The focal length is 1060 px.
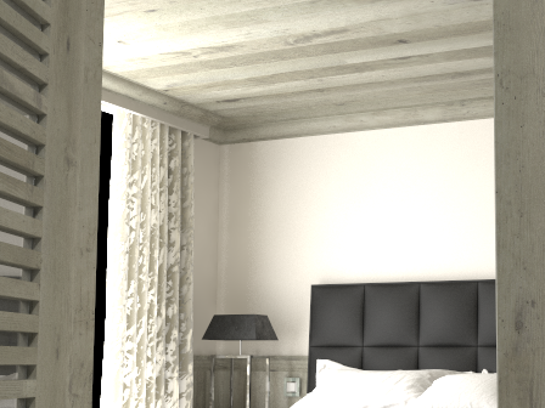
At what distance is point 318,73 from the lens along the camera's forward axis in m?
6.28

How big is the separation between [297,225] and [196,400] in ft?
4.64

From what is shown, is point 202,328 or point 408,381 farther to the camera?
point 202,328

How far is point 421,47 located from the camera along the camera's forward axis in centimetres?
573

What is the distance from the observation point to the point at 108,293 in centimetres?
661

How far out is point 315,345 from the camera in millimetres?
7160

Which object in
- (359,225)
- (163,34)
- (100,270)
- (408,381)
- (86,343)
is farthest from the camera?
(359,225)

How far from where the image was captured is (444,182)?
698cm

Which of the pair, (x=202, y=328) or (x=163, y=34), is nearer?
(x=163, y=34)

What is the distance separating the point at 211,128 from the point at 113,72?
4.59 feet

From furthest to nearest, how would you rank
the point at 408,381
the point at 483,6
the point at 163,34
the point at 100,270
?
the point at 100,270, the point at 408,381, the point at 163,34, the point at 483,6

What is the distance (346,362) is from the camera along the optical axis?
699 cm

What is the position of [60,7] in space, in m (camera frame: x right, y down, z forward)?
(-0.46, -0.43, 2.37)

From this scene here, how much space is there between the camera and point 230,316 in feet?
23.5

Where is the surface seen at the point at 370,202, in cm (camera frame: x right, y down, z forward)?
(67, -1, 723)

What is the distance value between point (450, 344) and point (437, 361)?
0.14 metres

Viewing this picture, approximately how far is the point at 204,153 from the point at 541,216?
20.3ft

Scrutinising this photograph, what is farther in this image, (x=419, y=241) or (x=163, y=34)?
(x=419, y=241)

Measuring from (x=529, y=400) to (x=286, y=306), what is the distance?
5863 mm

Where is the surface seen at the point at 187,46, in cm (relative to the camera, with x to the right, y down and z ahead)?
(-45, -85, 582)

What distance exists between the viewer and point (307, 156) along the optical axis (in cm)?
754

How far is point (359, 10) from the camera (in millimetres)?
5148

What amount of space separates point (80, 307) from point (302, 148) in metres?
5.17
